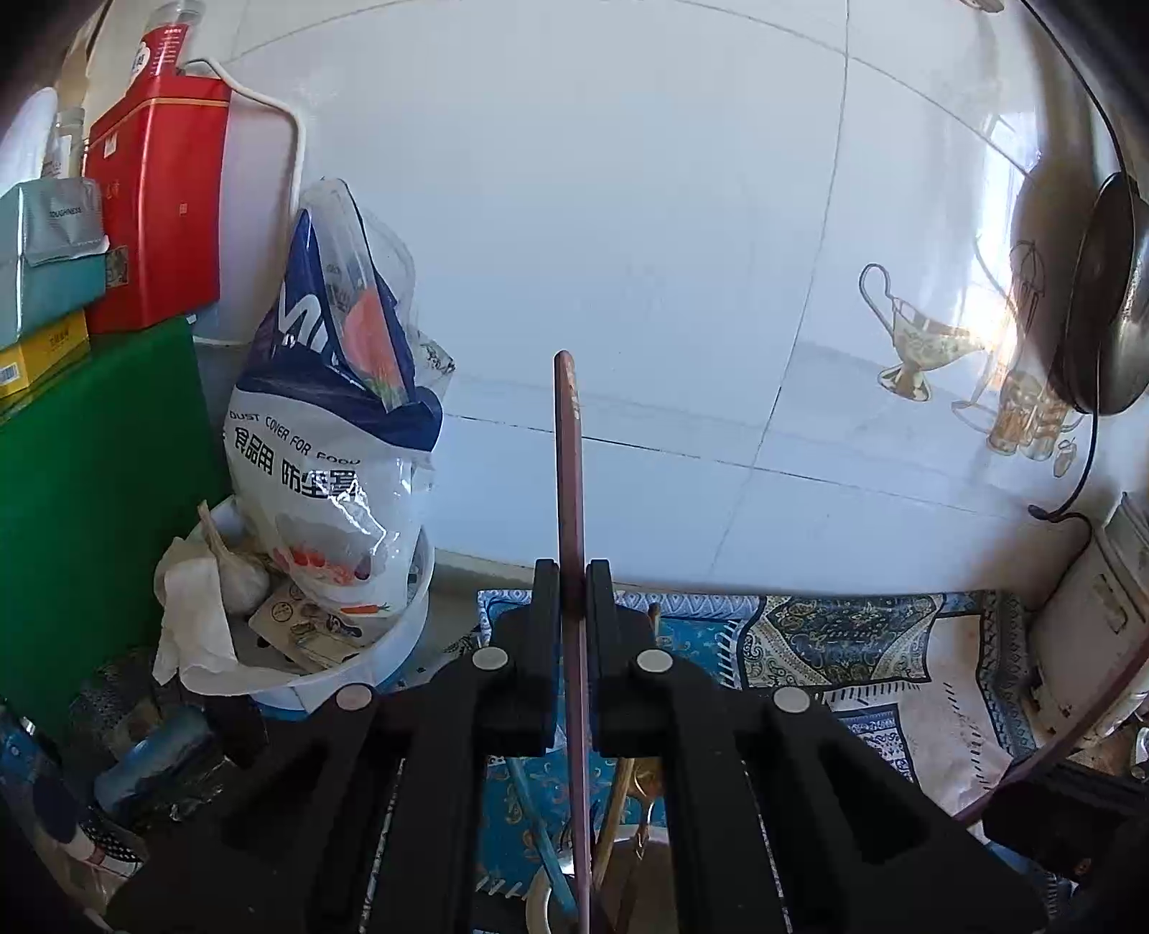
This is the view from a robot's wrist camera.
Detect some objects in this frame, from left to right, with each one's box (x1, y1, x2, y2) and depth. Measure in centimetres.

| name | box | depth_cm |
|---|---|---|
| garlic bulb | [198, 501, 271, 616] | 23.0 |
| plastic food cover bag | [224, 180, 453, 621] | 18.0 |
| patterned blue cloth | [475, 590, 1033, 897] | 34.6 |

